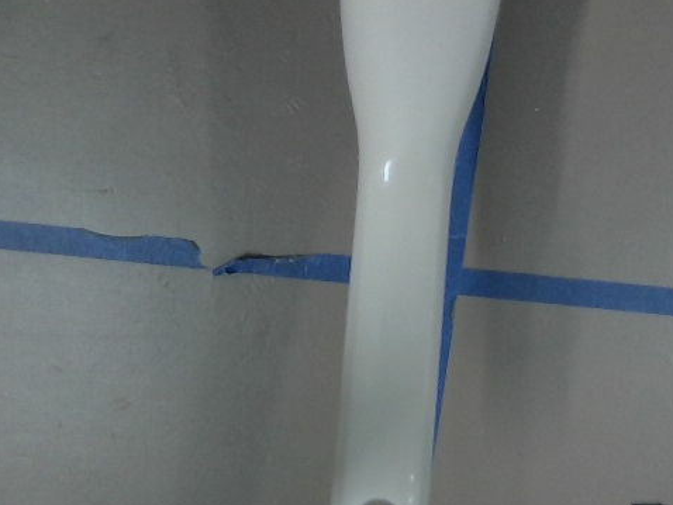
Query: What's the distance to pixel column 161, row 459 from the camera position? Use a full sentence.
Result: The estimated depth of pixel column 161, row 459 from the camera is 24.7 centimeters.
Query: Distance of pixel column 227, row 20 from the lens? Use a full sentence.
Result: The distance between the lens and pixel column 227, row 20 is 20.5 centimeters.
Query: depth from camera for pixel column 76, row 469
Use a full sentence.
Result: The depth at pixel column 76, row 469 is 25.0 centimeters.
Query: Along the viewing direction, how far away is pixel column 500, row 279? Use a full sentence.
Result: The distance from the camera to pixel column 500, row 279 is 22.0 centimeters.
Query: Determine whether pixel column 202, row 417 is positioned at a distance of less than 10 centimeters from the camera. Return a boolean.
Result: false
Query: Depth of pixel column 9, row 376 from the viewer? Use a full sentence.
Result: From where the picture was taken, pixel column 9, row 376 is about 24.2 centimeters away.
Query: Let me check the distance from pixel column 651, row 273 to pixel column 161, row 459. Use a full sentence.
Result: Measured point to point, pixel column 651, row 273 and pixel column 161, row 459 are 19.0 centimeters apart.
Query: How far off is pixel column 76, row 469 from pixel column 9, row 376? Use a full sentence.
Result: A straight line from pixel column 9, row 376 to pixel column 76, row 469 would be 4.3 centimeters long.
